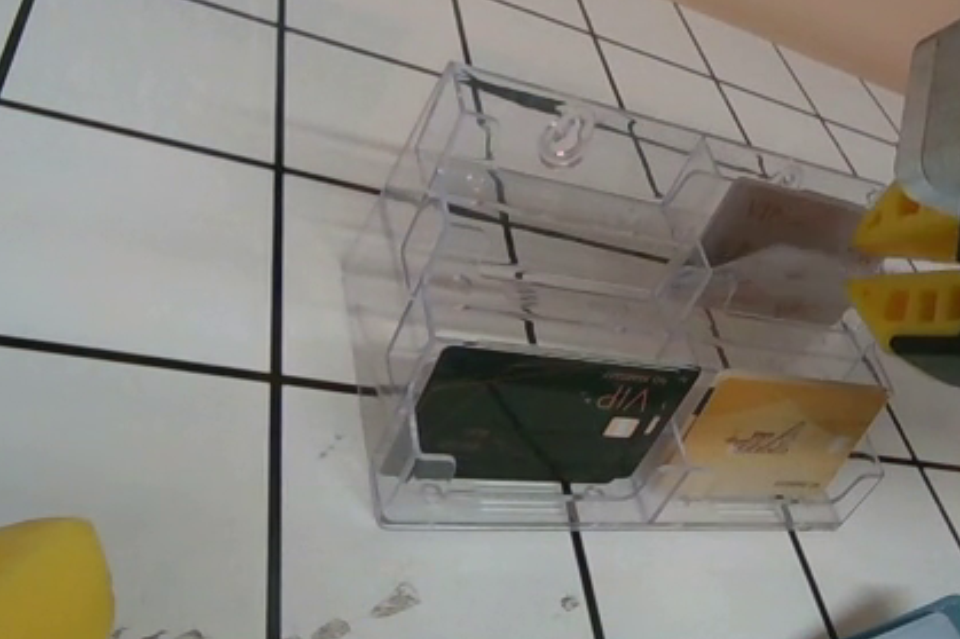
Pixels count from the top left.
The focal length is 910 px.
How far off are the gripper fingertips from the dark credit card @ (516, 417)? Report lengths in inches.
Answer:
7.4 in
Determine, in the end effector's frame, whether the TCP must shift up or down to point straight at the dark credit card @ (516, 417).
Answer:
down
